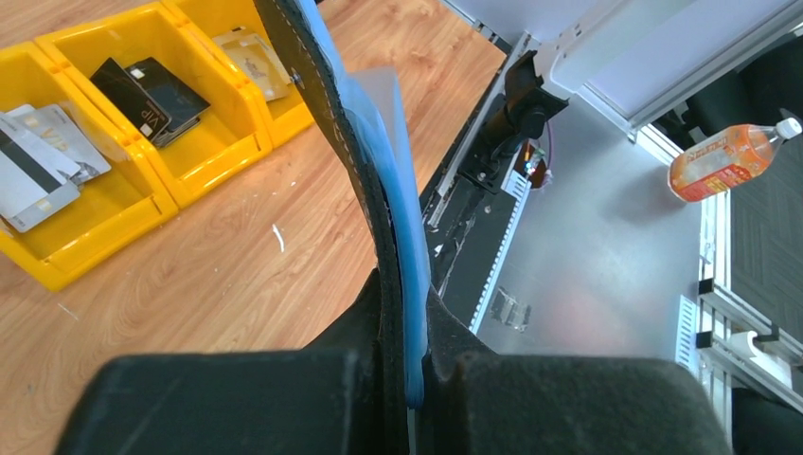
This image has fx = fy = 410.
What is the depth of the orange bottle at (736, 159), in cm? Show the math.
Physical size ≈ 9.9 cm
Endpoints: (722, 130), (747, 180)
Size in pixels = √((747 − 722)² + (180 − 130)²) = 56 px
Distance from the camera = focal length × physical size / size in pixels = 410 × 9.9 / 56 = 72.5 cm
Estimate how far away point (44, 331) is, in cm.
34.3
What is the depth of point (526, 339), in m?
0.540
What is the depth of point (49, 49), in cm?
35.3
